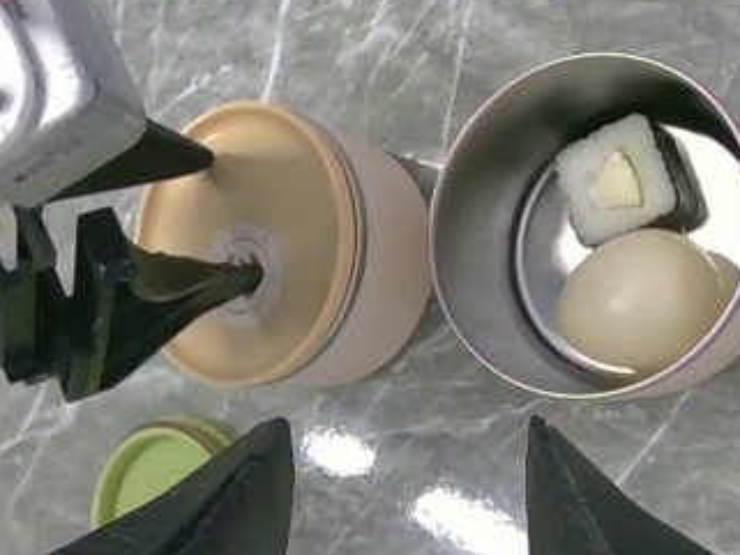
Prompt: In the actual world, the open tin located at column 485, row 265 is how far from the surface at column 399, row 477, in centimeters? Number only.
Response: 11.0

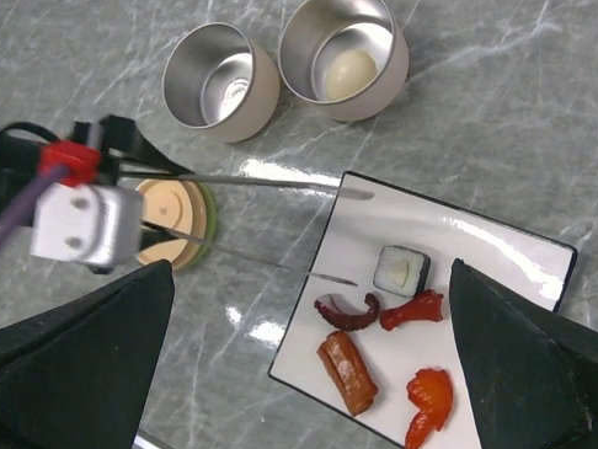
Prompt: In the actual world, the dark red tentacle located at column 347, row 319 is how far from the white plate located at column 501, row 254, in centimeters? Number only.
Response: 14.8

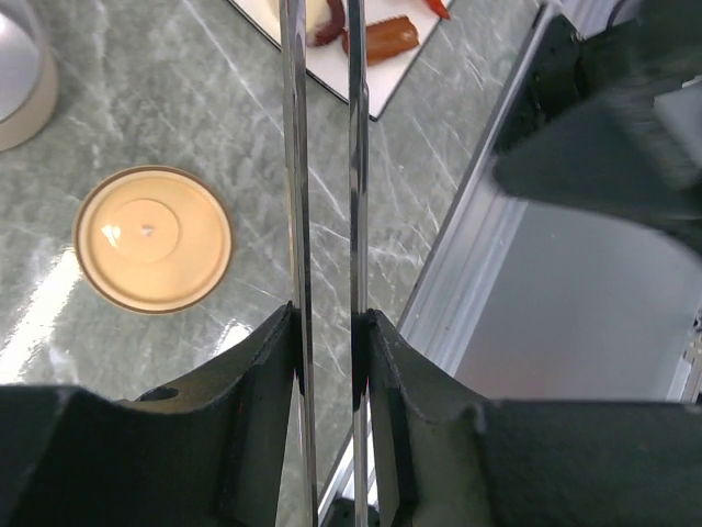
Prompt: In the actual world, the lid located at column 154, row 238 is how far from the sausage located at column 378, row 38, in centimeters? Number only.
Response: 26.8

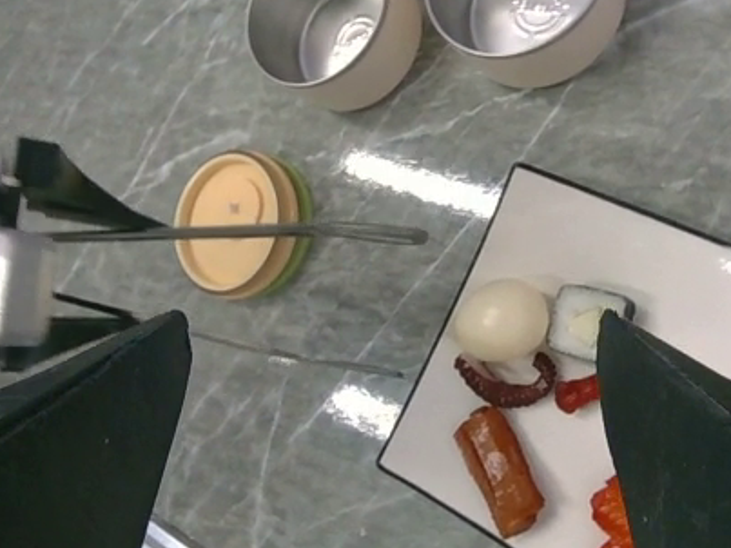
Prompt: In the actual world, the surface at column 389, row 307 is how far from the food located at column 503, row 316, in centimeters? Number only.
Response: 11.3

